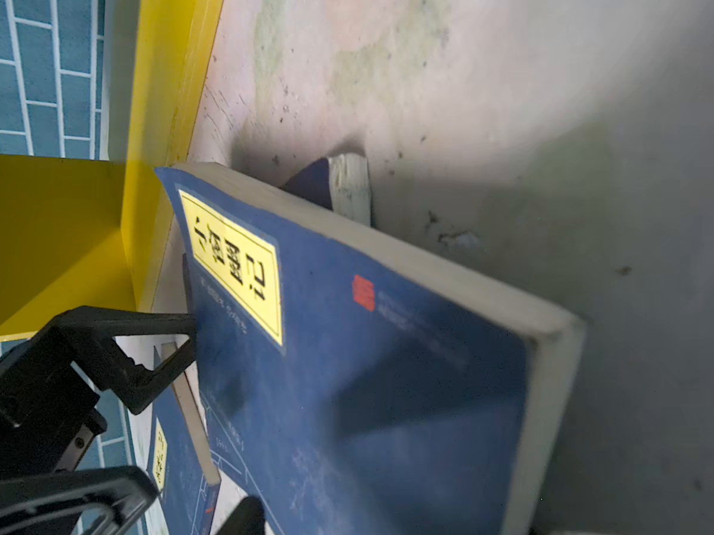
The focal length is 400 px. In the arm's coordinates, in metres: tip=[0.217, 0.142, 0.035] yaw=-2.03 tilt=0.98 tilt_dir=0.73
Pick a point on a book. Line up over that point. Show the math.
Book: at (386, 371)
Going straight down, the gripper lands at: (362, 516)
Offset right in the image: about 0.013 m
Offset up in the image: about 0.038 m
Image right, in the arm's axes = (cos(yaw), sin(yaw)) = (cos(-2.03), sin(-2.03)) = (-0.443, -0.896)
Image up, in the arm's axes = (-sin(yaw), cos(yaw)) = (0.896, -0.443)
Move = offset right * image right + offset up * image up = 0.013 * (-0.443, -0.896) + 0.038 * (0.896, -0.443) = (0.028, -0.028) m
Target = tip + move = (0.217, 0.142) + (0.028, -0.028) = (0.245, 0.114) m
Distance to move = sqrt(0.028^2 + (-0.028)^2) = 0.040 m
Lined up before moving (within 0.02 m)? 0.040 >= 0.02, so no
